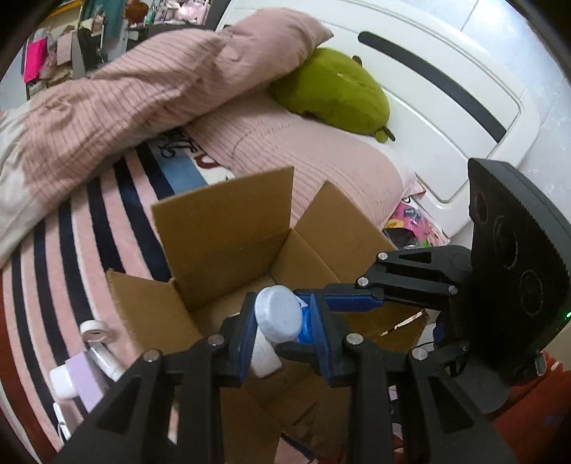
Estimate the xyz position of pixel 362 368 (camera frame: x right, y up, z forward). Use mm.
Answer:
(26, -42, 60)

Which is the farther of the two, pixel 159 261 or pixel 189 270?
pixel 159 261

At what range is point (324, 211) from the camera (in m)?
0.202

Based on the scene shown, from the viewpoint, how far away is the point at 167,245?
0.472 ft

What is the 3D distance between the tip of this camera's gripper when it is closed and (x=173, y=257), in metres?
0.090

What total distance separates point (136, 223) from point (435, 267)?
37.7 centimetres

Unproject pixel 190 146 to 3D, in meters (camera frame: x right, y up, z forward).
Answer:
(-0.209, 0.213, 0.425)

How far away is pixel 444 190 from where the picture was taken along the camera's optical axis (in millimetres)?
486

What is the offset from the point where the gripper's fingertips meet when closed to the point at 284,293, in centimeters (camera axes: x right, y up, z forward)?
(0.0, 0.9, -2.1)

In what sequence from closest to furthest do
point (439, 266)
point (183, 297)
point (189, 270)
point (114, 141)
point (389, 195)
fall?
point (439, 266), point (189, 270), point (183, 297), point (114, 141), point (389, 195)

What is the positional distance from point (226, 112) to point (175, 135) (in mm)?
139

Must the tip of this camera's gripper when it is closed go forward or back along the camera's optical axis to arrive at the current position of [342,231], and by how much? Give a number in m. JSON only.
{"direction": "forward", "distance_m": 0.065}

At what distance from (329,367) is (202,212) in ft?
0.434

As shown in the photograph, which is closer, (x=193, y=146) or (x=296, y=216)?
(x=296, y=216)

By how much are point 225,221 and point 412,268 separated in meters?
0.145

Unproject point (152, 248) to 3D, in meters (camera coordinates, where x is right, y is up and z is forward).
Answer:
(-0.192, -0.010, 0.277)

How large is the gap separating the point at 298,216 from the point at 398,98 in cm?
49.7

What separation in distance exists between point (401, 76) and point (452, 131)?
0.216 metres

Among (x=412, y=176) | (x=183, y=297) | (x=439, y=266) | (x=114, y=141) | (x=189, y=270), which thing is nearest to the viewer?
(x=439, y=266)

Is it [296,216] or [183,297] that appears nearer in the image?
[183,297]

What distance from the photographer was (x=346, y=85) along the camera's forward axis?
0.411 meters

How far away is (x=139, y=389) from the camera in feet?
0.163

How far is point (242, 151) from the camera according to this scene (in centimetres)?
38.8

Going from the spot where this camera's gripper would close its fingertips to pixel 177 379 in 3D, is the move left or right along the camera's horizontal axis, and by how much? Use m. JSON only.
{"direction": "left", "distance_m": 0.039}

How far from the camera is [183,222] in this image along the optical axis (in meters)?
0.145

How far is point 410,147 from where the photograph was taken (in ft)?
1.669

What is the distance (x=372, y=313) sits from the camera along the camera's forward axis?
0.190 meters
